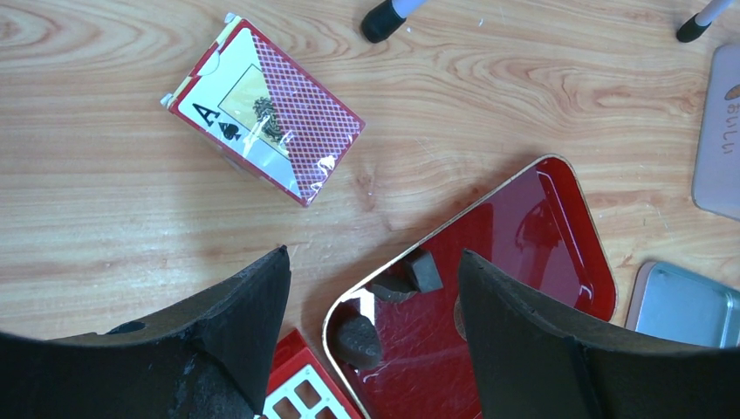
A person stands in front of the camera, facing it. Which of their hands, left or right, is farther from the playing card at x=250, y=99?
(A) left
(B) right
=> A
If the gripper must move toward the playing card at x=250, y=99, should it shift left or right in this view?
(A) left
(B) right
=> A
